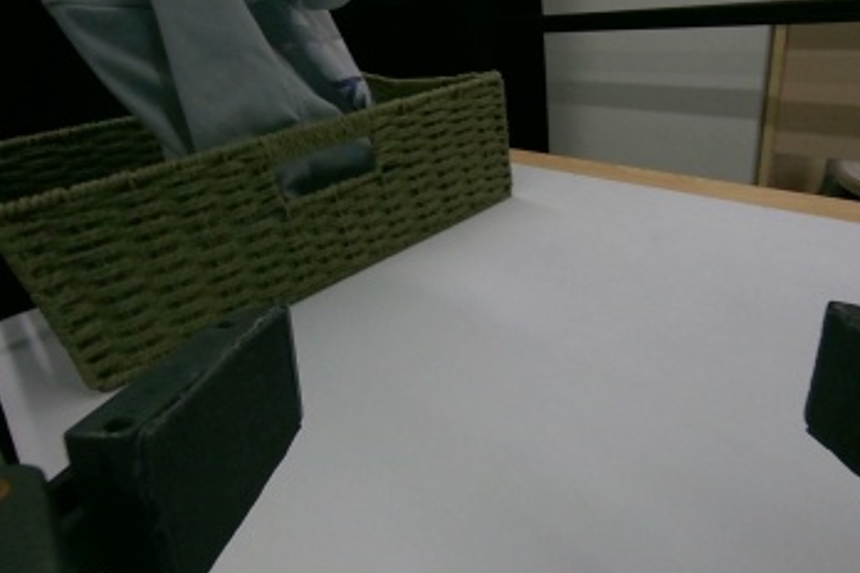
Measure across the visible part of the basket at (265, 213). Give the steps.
Real span ~ 37.4 cm
Edges: (12, 272), (510, 180)
Apparent span = sqrt((510 - 12)**2 + (272 - 180)**2) = 506 px
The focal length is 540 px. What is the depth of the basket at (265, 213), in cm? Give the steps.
Distance from the camera = focal length * real span / apparent span = 540 * 37.4 / 506 = 39.9 cm
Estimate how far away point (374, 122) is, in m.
0.407
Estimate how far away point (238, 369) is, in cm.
7.4
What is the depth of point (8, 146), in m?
0.449
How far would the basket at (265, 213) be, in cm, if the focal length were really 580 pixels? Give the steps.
Distance from the camera = focal length * real span / apparent span = 580 * 37.4 / 506 = 42.9 cm
